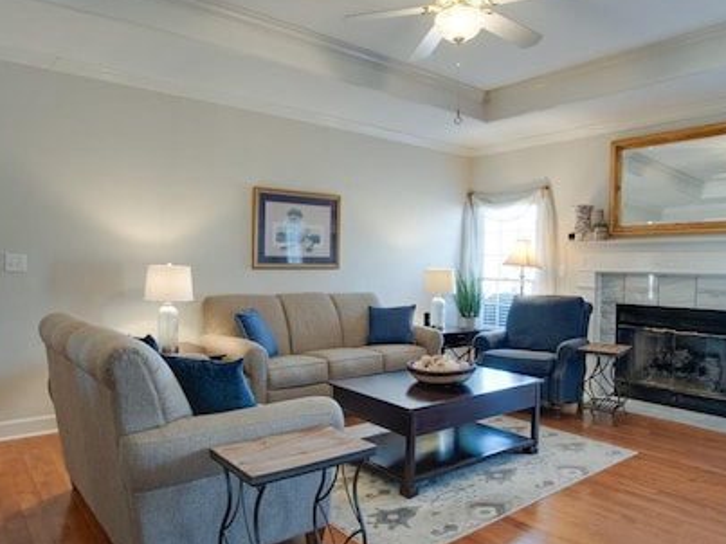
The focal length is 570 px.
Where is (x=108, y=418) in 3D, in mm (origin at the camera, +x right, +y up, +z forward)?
(-948, -546, 2049)

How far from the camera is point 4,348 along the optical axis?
12.1ft

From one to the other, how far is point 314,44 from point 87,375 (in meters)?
2.85

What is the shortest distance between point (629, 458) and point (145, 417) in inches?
125

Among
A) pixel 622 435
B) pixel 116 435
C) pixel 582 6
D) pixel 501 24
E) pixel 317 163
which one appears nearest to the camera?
pixel 116 435

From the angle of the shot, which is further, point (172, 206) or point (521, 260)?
point (521, 260)

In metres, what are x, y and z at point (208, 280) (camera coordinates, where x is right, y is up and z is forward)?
(-1.31, -0.07, 4.70)

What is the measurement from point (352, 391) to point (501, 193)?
3.74 m

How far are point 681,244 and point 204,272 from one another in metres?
4.03

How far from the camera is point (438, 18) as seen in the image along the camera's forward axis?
2973 millimetres

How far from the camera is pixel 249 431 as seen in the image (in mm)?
2133

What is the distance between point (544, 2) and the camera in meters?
3.51

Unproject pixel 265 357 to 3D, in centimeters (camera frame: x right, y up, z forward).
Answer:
(-70, -61, 401)

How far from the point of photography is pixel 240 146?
4.86 meters

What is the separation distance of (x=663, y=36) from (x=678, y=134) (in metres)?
1.18

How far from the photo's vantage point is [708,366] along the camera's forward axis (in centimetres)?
497

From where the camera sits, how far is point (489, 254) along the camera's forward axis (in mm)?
6620

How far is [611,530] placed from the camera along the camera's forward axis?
9.09ft

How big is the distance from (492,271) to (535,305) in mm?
1350

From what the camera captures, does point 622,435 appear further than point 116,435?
Yes

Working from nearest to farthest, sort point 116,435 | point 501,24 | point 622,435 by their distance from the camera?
point 116,435 → point 501,24 → point 622,435

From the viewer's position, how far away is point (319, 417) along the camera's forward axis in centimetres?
234

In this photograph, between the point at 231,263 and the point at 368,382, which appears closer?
the point at 368,382
